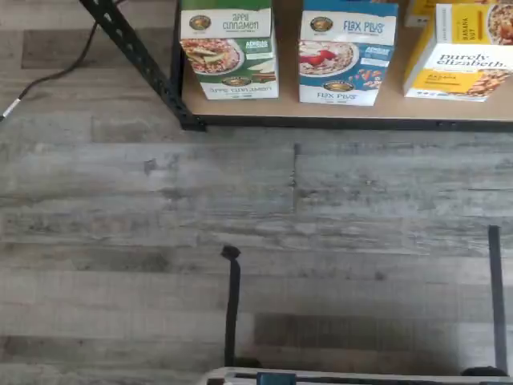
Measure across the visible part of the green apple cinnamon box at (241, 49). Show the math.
True size ≈ 12.8 cm
Edge pixels: (183, 49), (276, 49)
Size in the image = 276 - 183 = 93 px
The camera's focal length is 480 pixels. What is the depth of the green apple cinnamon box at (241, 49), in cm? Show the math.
Distance = focal length × true size / size in the image = 480 × 12.8 / 93 = 66.1 cm
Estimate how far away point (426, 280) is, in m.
0.849
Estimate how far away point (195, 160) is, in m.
0.921
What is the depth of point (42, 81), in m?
0.978
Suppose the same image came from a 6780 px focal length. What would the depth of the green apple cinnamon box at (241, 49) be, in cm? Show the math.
Distance = focal length × true size / size in the image = 6780 × 12.8 / 93 = 933.2 cm
